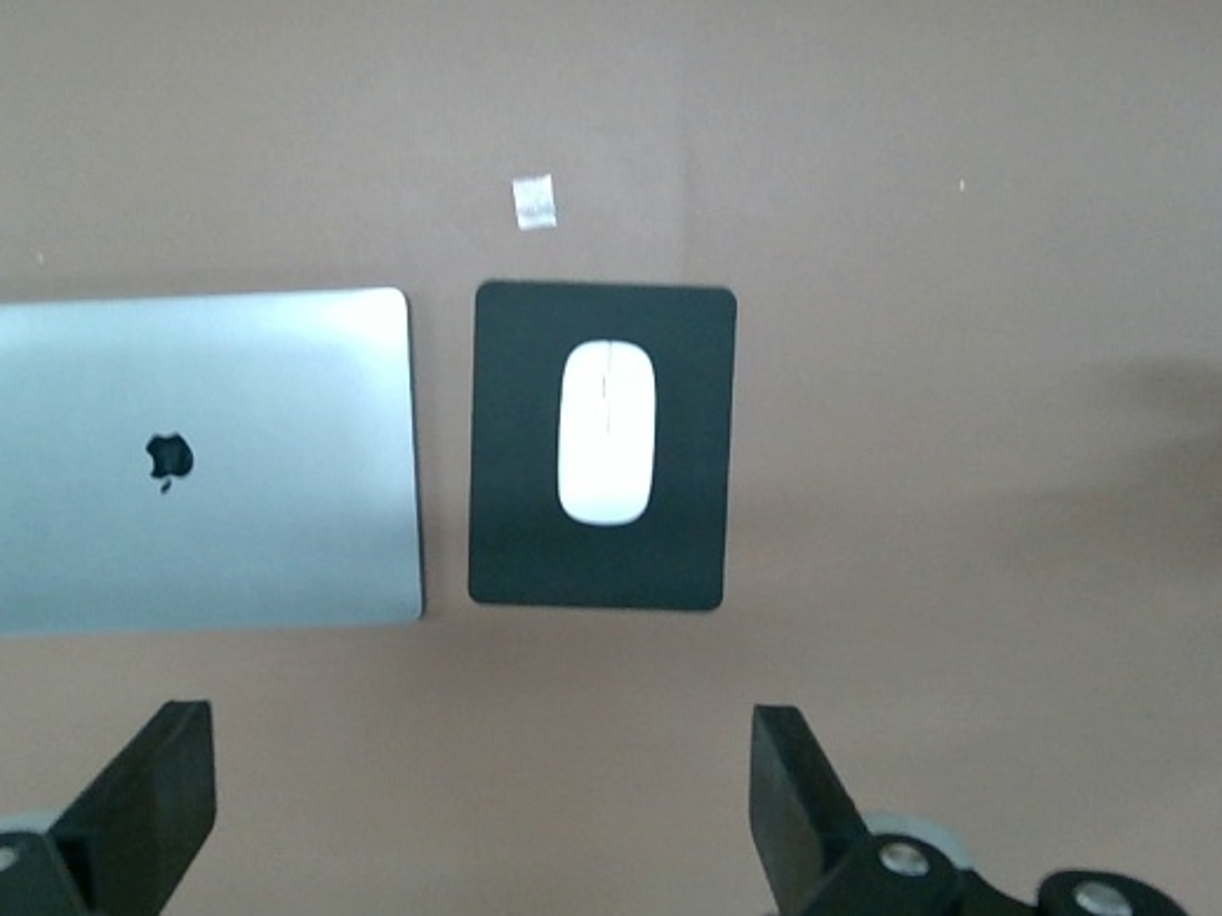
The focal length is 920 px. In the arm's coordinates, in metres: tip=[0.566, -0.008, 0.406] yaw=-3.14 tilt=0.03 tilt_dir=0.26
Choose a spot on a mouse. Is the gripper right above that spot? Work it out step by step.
Mouse: at (606, 460)
Spot straight below the gripper: (545, 419)
Gap right in the image ≈ 0.038 m
Gap up in the image ≈ -0.026 m
Image right, in the arm's axes = (cos(yaw), sin(yaw)) = (cos(-3.14), sin(-3.14)) = (-1.000, -0.002)
Image up, in the arm's axes = (-sin(yaw), cos(yaw)) = (0.002, -1.000)
Move = gap right · image right + gap up · image up = 0.038 · (-1.000, -0.002) + (-0.026) · (0.002, -1.000) = (-0.038, 0.026) m
Target = tip + move = (0.566, -0.008) + (-0.038, 0.026) = (0.528, 0.018) m
Length of the move = √((-0.038)² + 0.026²) = 0.046 m
Lined up (within 0.02 m)? 0.046 ≥ 0.02, so no
